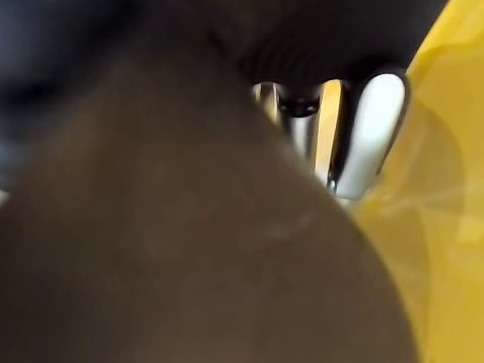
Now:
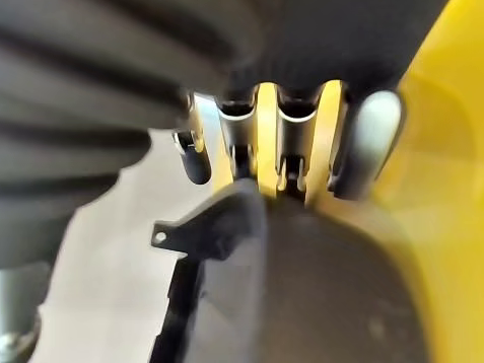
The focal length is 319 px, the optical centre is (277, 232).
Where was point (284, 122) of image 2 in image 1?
on the gripper
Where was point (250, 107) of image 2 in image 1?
on the gripper
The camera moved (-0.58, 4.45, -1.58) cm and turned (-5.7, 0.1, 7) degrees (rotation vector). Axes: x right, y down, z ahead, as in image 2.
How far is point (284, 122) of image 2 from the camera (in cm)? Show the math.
Match in image 1: it moves with the camera, so can't triangulate
Estimated depth ~ 10.5 cm
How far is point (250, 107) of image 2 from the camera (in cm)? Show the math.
Match in image 1: it moves with the camera, so can't triangulate
Estimated depth ~ 11.6 cm
